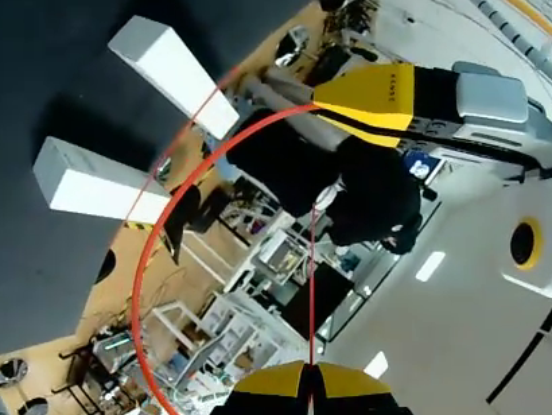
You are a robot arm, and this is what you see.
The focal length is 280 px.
How far into the scene is point x=396, y=387, counting from the camera? (in metres) No need to be exact. Leave out the unit.
2.4
Let me know the depth of point x=213, y=169. (in metres) No need to be exact. Leave out the unit.
2.3
Point x=238, y=182 or point x=352, y=42, which one's closer?
point x=352, y=42
depth of point x=201, y=241
(in metres) No need to be exact. Leave out the unit.
2.9
Measure how far point x=238, y=182 and point x=396, y=387 are from each other. (in metres) No need to be exact. Leave out the unit.
2.7
Depth to point x=116, y=306, please. (in metres) No need to be exact. Leave out the unit.
2.2
What depth does the camera see point x=348, y=280 at? (in metres) No need to be exact. Leave out the unit.
2.2
